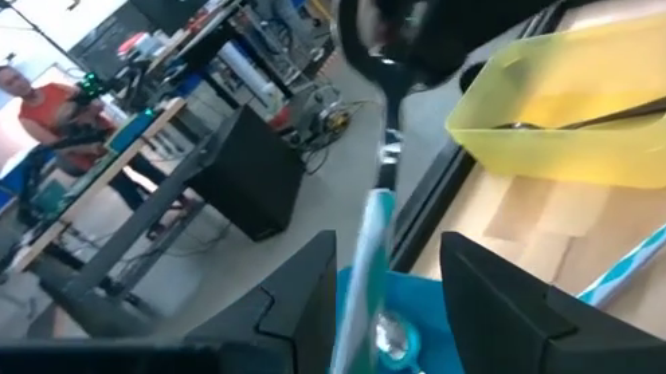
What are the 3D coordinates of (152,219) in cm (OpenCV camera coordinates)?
(-107.0, 18.9, 262.6)

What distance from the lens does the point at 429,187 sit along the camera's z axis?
0.438 metres

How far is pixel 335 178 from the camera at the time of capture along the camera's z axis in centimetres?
249.5

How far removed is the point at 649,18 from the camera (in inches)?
12.67

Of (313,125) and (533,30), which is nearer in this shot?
(533,30)

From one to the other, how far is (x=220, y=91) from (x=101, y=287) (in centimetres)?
155.1

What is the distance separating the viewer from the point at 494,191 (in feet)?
1.305

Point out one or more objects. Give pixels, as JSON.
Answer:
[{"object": "blue-handled spoon", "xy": [367, 262]}]

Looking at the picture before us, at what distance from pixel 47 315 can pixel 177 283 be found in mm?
2402

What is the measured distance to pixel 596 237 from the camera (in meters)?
0.301

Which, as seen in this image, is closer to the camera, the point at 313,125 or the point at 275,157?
the point at 275,157

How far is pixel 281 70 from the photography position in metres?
3.532

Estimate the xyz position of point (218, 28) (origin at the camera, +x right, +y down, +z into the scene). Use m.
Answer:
(-0.810, -1.122, 3.064)

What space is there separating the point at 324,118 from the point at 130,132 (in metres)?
1.246

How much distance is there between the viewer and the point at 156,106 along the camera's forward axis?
2748 millimetres

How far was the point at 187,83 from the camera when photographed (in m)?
3.343

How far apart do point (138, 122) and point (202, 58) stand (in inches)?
29.09
